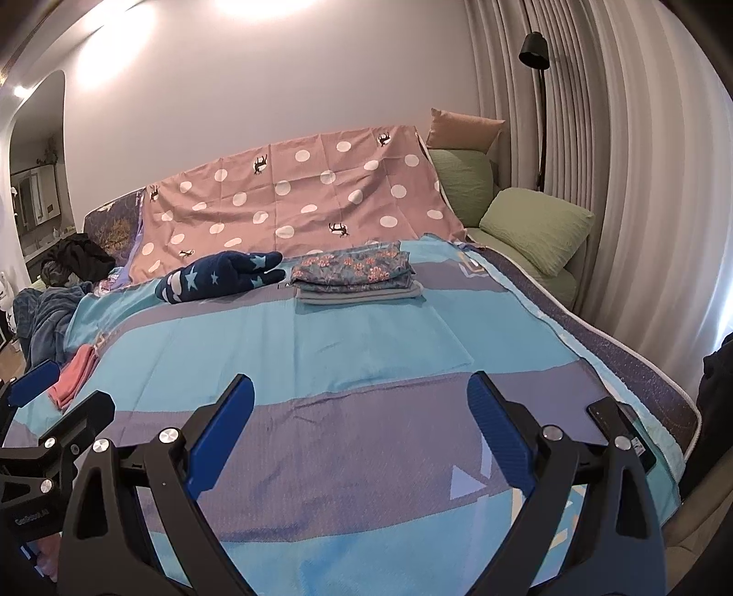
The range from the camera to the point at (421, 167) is 123.3 centimeters.
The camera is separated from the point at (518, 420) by 6.7 centimeters.
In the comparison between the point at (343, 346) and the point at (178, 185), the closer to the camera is the point at (343, 346).
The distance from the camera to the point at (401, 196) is 119.4 centimeters.
